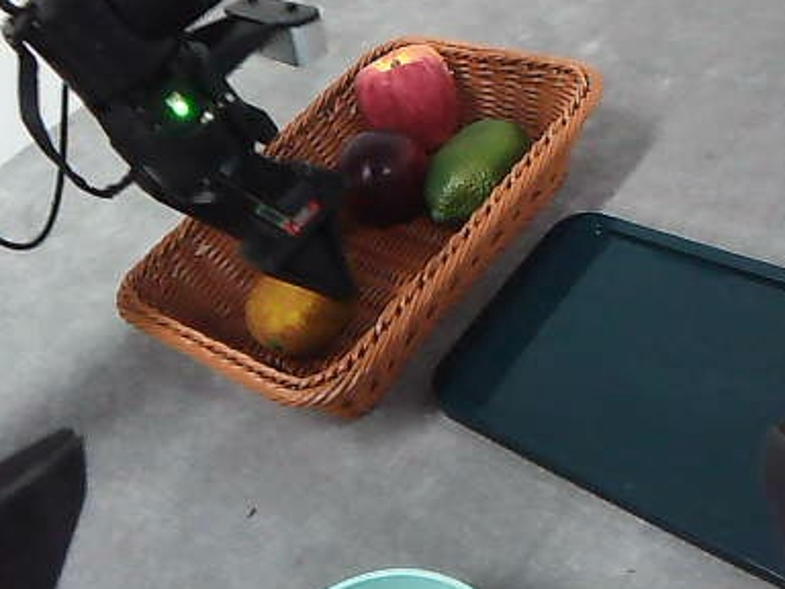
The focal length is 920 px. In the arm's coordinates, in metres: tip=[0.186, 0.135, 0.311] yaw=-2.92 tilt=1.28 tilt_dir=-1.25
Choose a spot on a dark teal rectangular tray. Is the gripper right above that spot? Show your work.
Dark teal rectangular tray: pixel (636, 360)
Spot straight below the gripper: below the image
Gap right in the image ≈ 0.031 m
Gap up in the image ≈ 0.260 m
Image right, in the arm's axes = (cos(yaw), sin(yaw)) = (cos(-2.92), sin(-2.92)) = (-0.976, -0.220)
Image up, in the arm's axes = (-sin(yaw), cos(yaw)) = (0.220, -0.976)
Move = gap right · image right + gap up · image up = 0.031 · (-0.976, -0.220) + 0.260 · (0.220, -0.976) = (0.027, -0.261) m
New position = tip + move = (0.186, 0.135) + (0.027, -0.261) = (0.213, -0.126) m
Length of the move = √(0.027² + (-0.261)²) = 0.262 m
Lined up (within 0.02 m)? 0.262 ≥ 0.02, so no
